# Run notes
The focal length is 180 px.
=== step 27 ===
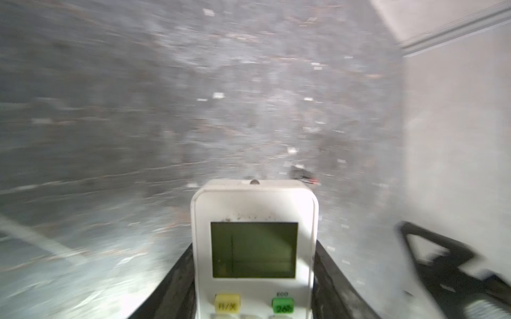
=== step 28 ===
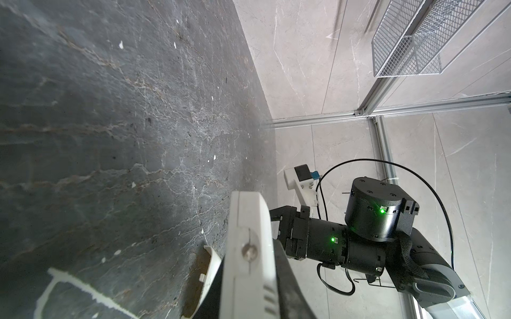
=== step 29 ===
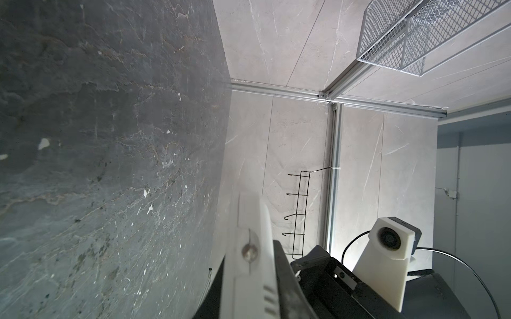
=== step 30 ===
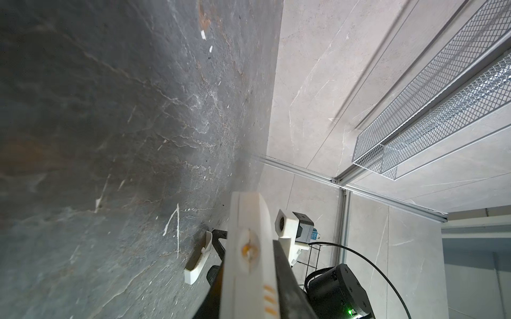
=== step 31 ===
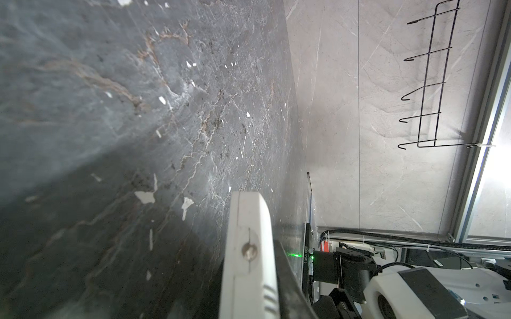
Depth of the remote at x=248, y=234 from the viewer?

Its depth is about 6.3 centimetres.

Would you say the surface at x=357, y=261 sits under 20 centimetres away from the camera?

no

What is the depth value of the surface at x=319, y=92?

57.6 centimetres from the camera.

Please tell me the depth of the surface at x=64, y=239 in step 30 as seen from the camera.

That's 7.2 centimetres.

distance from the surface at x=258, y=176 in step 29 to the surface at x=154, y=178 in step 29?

Close to 58.9 centimetres.

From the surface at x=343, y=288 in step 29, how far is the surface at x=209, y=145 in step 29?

Roughly 36.4 centimetres in a straight line.

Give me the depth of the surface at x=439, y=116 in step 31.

Its depth is about 50.8 centimetres.

